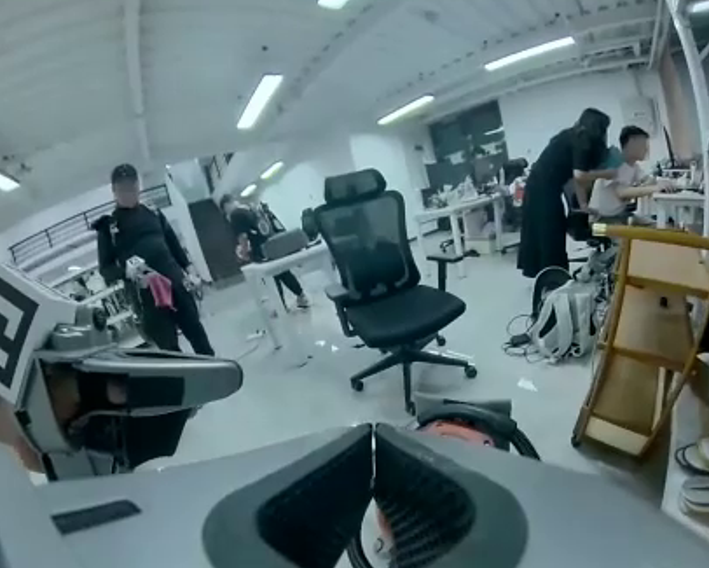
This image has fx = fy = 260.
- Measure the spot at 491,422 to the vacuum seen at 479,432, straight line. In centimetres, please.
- 3.7 cm
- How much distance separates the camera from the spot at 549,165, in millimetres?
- 1480 mm
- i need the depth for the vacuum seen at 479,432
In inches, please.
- 19.6 in
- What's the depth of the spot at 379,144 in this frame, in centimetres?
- 460.4 cm
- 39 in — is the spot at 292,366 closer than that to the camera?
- Nope
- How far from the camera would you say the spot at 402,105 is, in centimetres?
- 399.8 cm
